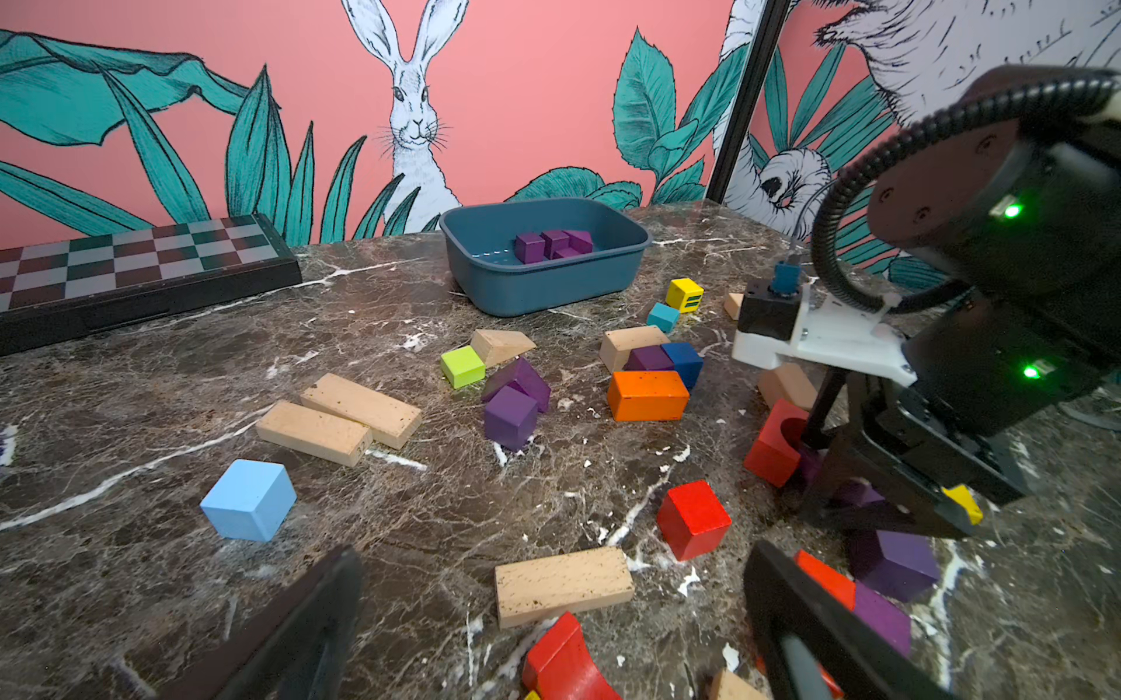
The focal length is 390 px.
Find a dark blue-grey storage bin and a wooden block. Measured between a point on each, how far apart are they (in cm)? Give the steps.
Dark blue-grey storage bin: at (508, 287), depth ≈ 40.5 cm
Wooden block: at (578, 581), depth ≈ 21.4 cm
Difference in the image plane ≈ 18.4 cm
Depth difference = 40.5 − 21.4 = 19.1 cm
Straight-line distance = √(difference in the image plane² + depth difference²) = √(18.4² + 19.1²) = 26.5 cm
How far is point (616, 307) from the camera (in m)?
0.469
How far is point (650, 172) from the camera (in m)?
0.780
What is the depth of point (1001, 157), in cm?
13.3
